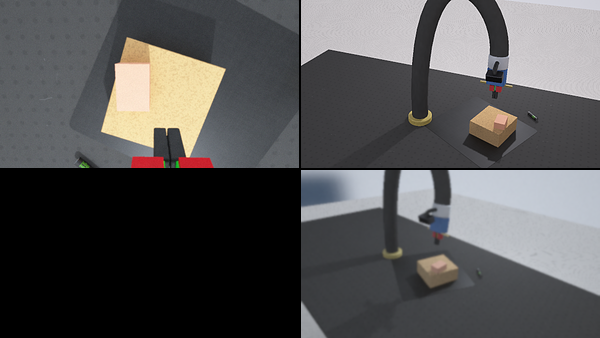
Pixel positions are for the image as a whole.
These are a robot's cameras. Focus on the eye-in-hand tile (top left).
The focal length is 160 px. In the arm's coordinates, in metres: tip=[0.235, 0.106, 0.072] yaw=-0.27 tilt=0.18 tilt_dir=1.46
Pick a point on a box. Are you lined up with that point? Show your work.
Box: pixel (170, 96)
Where the gripper would land: (162, 97)
Gap right in the picture ≈ 0.011 m
Gap up in the picture ≈ 0.002 m
Picture right, in the arm's axes = (cos(yaw), sin(yaw)) = (cos(-0.27), sin(-0.27)) = (0.964, -0.267)
Picture up, in the arm's axes = (-sin(yaw), cos(yaw)) = (0.267, 0.964)
Move = gap right × picture right + gap up × picture up = 0.011 × (0.964, -0.267) + 0.002 × (0.267, 0.964) = (0.011, -0.001) m
Goal = tip + move = (0.235, 0.106) + (0.011, -0.001) = (0.246, 0.105) m
Distance to move = √(0.011² + (-0.001)²) = 0.011 m
Lined up (within 0.02 m)? 0.011 < 0.02, so yes
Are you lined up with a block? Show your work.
Block: pixel (133, 86)
Where the gripper would land: (162, 97)
Gap right in the picture ≈ -0.031 m
Gap up in the picture ≈ 0.019 m
Picture right, in the arm's axes = (cos(yaw), sin(yaw)) = (cos(-0.27), sin(-0.27)) = (0.964, -0.267)
Picture up, in the arm's axes = (-sin(yaw), cos(yaw)) = (0.267, 0.964)
Move = gap right × picture right + gap up × picture up = -0.031 × (0.964, -0.267) + 0.019 × (0.267, 0.964) = (-0.025, 0.027) m
Goal = tip + move = (0.235, 0.106) + (-0.025, 0.027) = (0.210, 0.133) m
Distance to move = √((-0.025)² + 0.027²) = 0.037 m
Lined up (within 0.02 m)? 0.037 ≥ 0.02, so no
